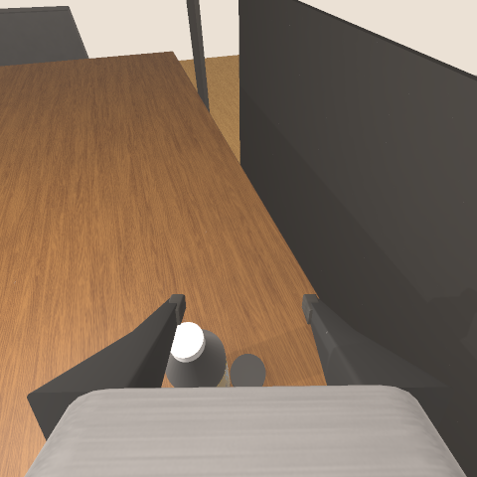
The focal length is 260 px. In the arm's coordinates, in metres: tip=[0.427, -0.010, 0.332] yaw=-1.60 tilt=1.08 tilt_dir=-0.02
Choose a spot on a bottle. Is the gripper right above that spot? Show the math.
Bottle: pixel (203, 365)
Spot straight below the gripper: (243, 388)
Offset right in the image ≈ -0.036 m
Offset up in the image ≈ -0.005 m, ignoring height (the point only appears above the landing spot because of the viewpoint)
Image right, in the arm's axes = (cos(yaw), sin(yaw)) = (cos(-1.60), sin(-1.60)) = (-0.029, -1.000)
Image up, in the arm's axes = (-sin(yaw), cos(yaw)) = (1.000, -0.029)
Move = offset right · image right + offset up · image up = -0.036 · (-0.029, -1.000) + (-0.005) · (1.000, -0.029) = (-0.004, 0.036) m
Goal = tip + move = (0.427, -0.010) + (-0.004, 0.036) = (0.423, 0.026) m
Length of the move = √((-0.004)² + 0.036²) = 0.036 m
Lined up (within 0.02 m)? 0.036 ≥ 0.02, so no
